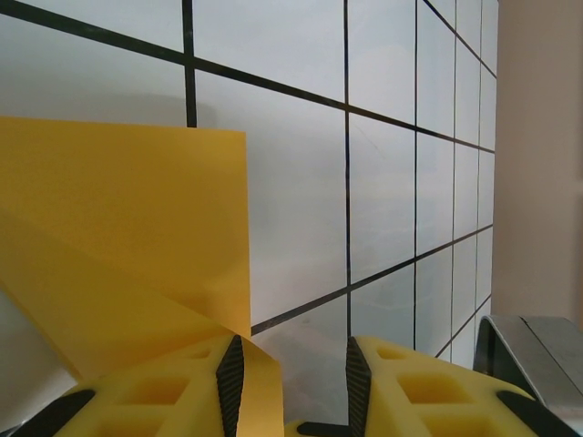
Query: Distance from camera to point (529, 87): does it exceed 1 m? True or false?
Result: false
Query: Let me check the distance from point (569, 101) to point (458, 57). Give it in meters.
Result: The distance of point (569, 101) from point (458, 57) is about 0.270 m.
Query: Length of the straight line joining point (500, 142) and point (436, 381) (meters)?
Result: The vector from point (500, 142) to point (436, 381) has a length of 0.572 m.
